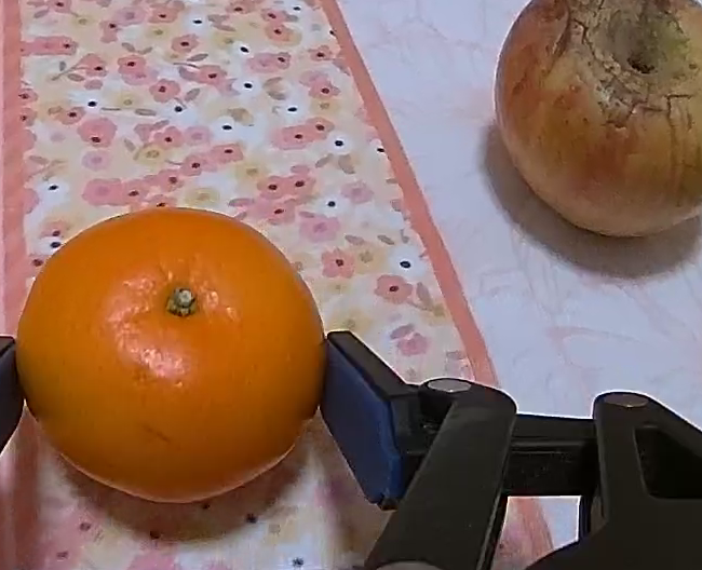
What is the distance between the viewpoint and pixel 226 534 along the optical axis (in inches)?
6.52

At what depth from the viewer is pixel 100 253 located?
5.41 inches

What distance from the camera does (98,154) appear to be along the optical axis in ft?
0.712

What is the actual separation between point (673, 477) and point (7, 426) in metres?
0.107

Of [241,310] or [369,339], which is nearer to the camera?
[241,310]

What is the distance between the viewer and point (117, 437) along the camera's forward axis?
129 mm

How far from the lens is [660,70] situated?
0.187m

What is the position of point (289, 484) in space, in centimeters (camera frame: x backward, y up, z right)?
(-17.4, -4.4, -1.2)

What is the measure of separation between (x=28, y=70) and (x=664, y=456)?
21.2 cm

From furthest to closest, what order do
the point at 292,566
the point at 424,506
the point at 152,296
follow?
the point at 292,566 > the point at 152,296 > the point at 424,506

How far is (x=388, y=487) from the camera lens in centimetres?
11.8

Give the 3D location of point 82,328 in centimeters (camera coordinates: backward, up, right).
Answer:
(-13.0, -0.8, -4.4)

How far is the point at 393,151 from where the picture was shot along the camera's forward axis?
0.233 metres

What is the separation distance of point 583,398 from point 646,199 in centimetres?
5.1

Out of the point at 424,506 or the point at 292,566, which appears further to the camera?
the point at 292,566

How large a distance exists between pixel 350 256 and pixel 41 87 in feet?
0.356

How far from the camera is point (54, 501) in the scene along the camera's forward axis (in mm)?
162

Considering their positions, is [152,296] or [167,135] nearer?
[152,296]

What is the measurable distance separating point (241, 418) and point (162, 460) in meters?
0.015

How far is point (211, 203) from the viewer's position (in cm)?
21.3

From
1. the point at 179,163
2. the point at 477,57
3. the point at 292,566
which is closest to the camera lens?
the point at 292,566

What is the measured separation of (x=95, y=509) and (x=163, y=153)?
10.3 cm

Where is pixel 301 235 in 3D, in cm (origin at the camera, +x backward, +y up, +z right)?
(-21.2, 1.3, -1.3)
